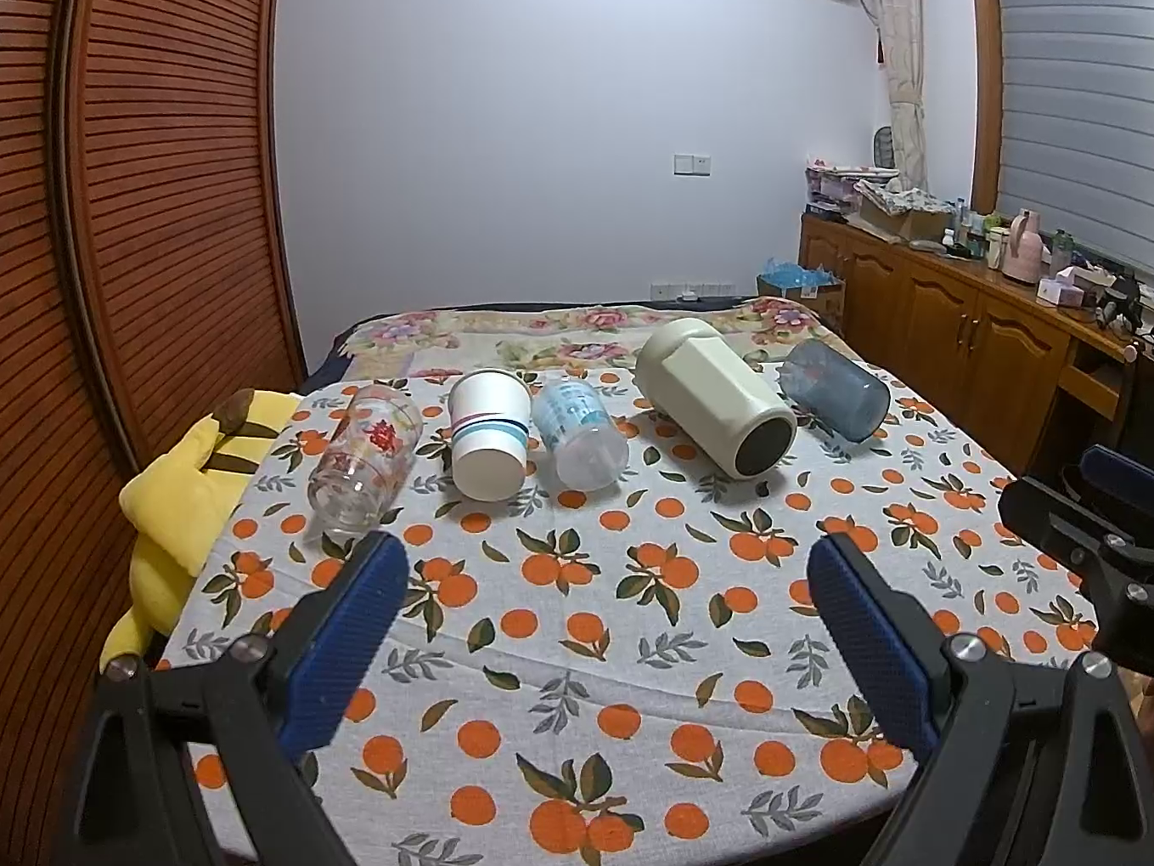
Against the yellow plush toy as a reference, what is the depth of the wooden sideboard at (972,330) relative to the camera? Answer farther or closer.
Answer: farther
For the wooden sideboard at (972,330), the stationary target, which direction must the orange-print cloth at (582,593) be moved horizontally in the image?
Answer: right
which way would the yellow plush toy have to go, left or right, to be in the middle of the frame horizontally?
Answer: right
